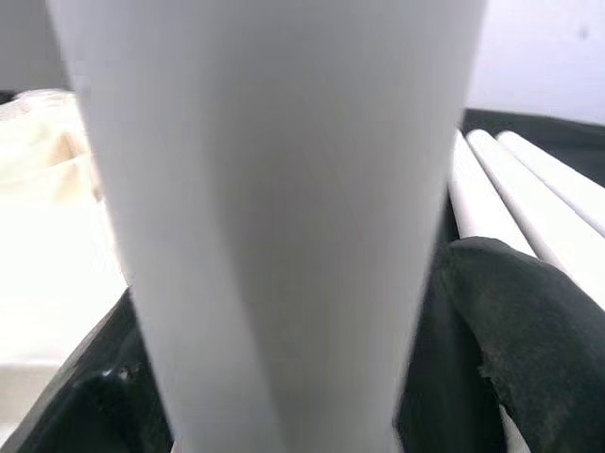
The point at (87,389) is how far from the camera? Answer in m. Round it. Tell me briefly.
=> The distance between the lens and the point at (87,389) is 0.06 metres.
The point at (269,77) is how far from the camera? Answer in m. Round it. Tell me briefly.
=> The distance between the lens and the point at (269,77) is 0.05 metres.
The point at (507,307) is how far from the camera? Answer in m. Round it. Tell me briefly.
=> The distance between the lens and the point at (507,307) is 0.07 metres.
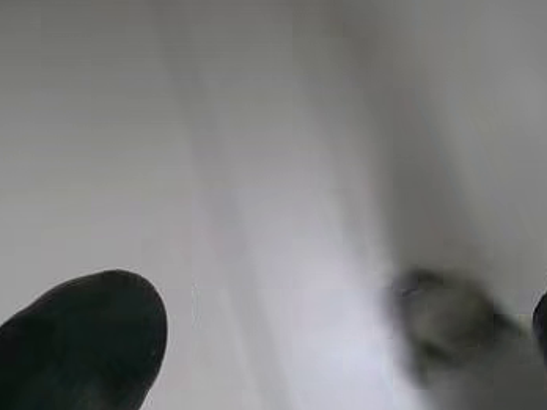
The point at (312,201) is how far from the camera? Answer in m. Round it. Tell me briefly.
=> The distance between the lens and the point at (312,201) is 0.62 metres.
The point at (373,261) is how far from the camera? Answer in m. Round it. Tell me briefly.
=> The distance between the lens and the point at (373,261) is 0.61 metres.
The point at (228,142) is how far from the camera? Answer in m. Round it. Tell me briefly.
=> The distance between the lens and the point at (228,142) is 0.63 metres.
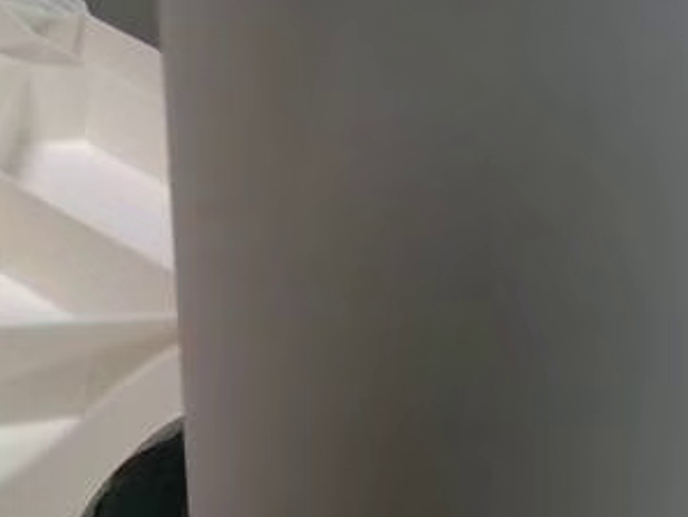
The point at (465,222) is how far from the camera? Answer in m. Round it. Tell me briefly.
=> The distance between the lens and the point at (465,222) is 0.05 metres.
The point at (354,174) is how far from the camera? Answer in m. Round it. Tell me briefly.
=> The distance between the lens and the point at (354,174) is 0.05 metres.
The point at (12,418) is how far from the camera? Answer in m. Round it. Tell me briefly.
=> The distance between the lens and the point at (12,418) is 0.24 metres.
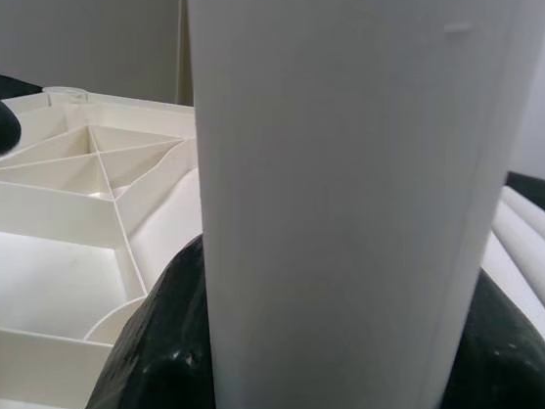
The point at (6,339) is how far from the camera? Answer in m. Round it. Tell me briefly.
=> The distance between the lens and the point at (6,339) is 0.13 metres.
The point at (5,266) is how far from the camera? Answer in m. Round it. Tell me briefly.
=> The distance between the lens and the point at (5,266) is 0.20 metres.
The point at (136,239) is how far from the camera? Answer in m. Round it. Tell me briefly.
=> The distance between the lens and the point at (136,239) is 0.25 metres.
